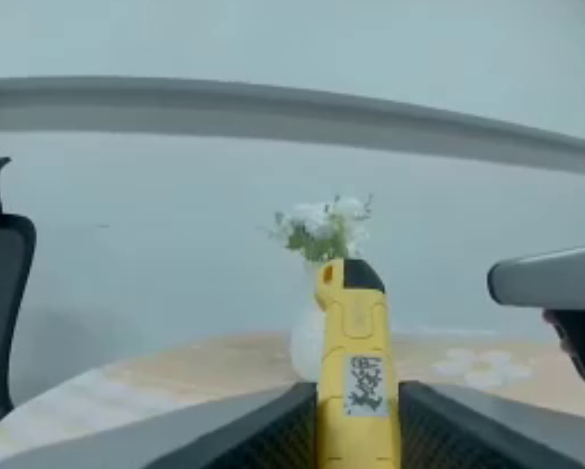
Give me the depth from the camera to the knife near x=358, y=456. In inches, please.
About 3.9 inches.
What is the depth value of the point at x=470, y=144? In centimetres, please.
About 139.1 centimetres.
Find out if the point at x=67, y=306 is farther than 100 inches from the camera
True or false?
False.
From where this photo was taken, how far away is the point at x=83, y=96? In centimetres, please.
About 117.2 centimetres.
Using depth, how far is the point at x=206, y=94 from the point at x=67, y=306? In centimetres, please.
About 93.3 centimetres.
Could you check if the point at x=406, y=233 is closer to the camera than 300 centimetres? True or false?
True.
